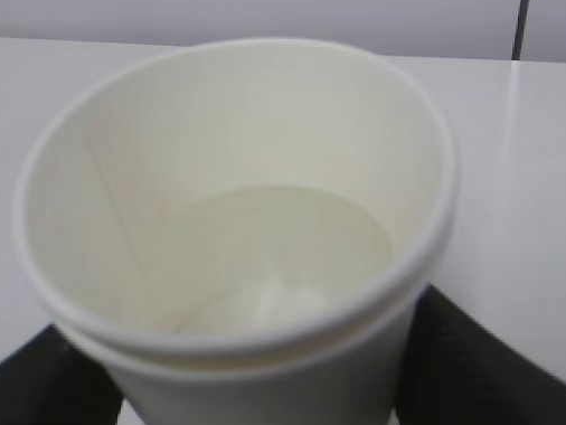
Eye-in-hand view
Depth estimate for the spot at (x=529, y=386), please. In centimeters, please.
8.0 centimeters
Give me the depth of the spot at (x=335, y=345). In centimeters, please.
7.0 centimeters
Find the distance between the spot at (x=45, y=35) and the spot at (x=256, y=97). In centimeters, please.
34.7 centimeters
